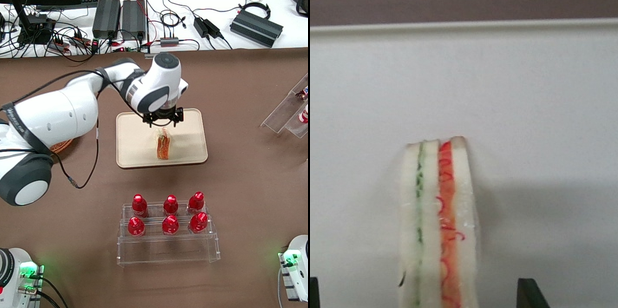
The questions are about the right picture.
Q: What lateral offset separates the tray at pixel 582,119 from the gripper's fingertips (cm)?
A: Measured sideways from the fingers, the position of the tray at pixel 582,119 is 12.0 cm right.
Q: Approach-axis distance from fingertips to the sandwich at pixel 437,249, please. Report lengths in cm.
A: The sandwich at pixel 437,249 lies ahead of the gripper tips, along the gripper axis, by 5.2 cm.
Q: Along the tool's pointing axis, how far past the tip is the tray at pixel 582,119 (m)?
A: The fingertips would draw level with the tray at pixel 582,119 after a forward move of 0.114 m.
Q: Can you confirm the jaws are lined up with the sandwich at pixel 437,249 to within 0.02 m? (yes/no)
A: Yes
